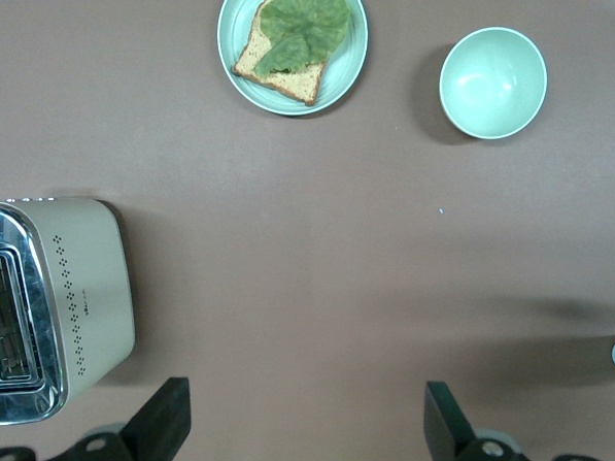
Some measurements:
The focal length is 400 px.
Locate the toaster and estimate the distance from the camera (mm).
<71, 294>, 461 millimetres
